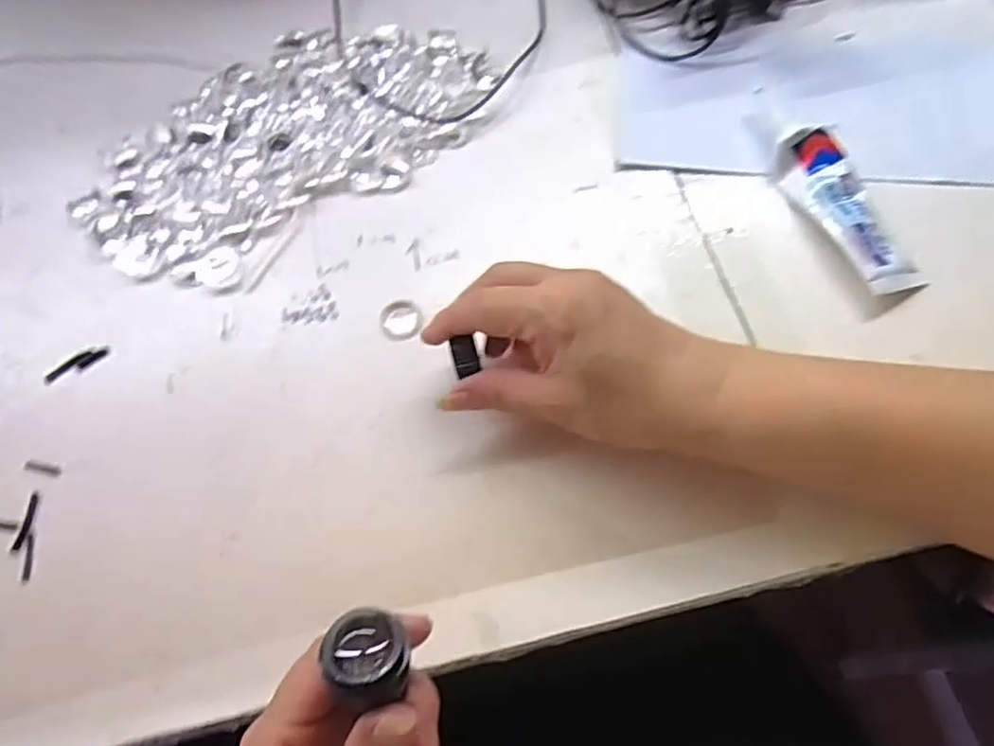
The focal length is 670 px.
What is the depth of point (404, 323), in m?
0.36
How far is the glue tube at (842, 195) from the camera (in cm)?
37.9
